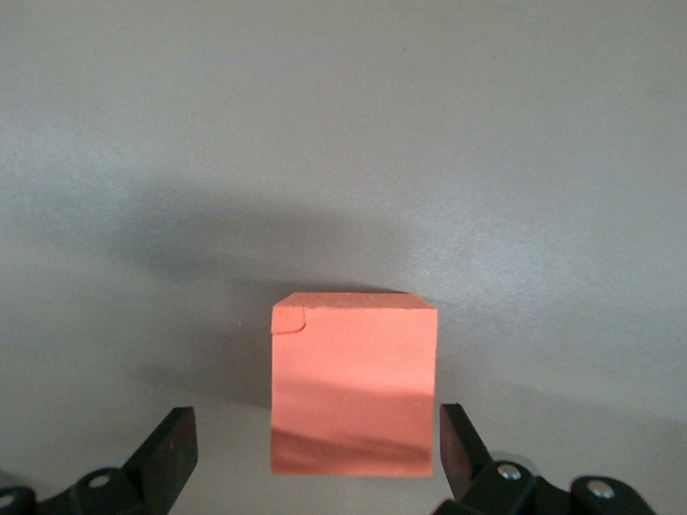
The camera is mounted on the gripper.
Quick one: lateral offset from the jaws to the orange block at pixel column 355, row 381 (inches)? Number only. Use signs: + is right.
+0.6

